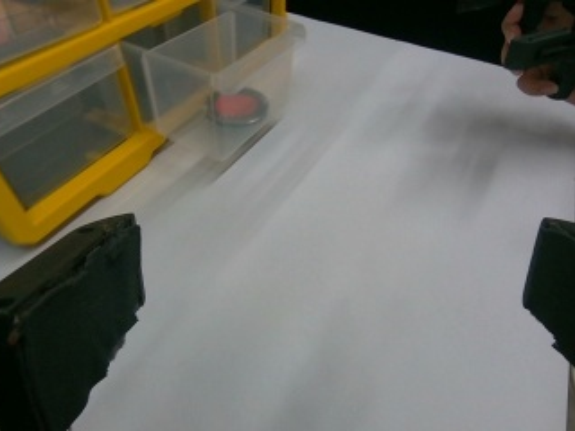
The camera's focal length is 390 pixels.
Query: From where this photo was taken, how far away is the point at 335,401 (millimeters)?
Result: 225 millimeters.
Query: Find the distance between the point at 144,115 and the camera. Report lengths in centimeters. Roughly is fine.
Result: 34 centimeters.
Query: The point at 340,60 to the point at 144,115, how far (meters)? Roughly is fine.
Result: 0.29 meters.
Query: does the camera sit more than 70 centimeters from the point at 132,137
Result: No.
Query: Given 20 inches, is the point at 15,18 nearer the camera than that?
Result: Yes.
